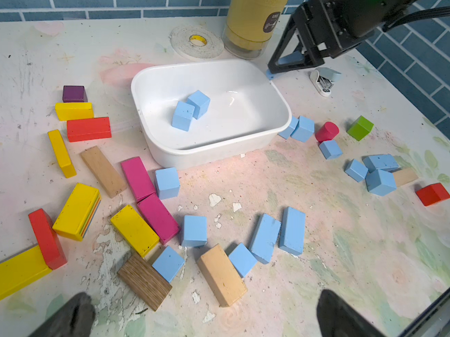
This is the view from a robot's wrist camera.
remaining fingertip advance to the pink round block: 34 centimeters
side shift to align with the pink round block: Right by 23 centimeters
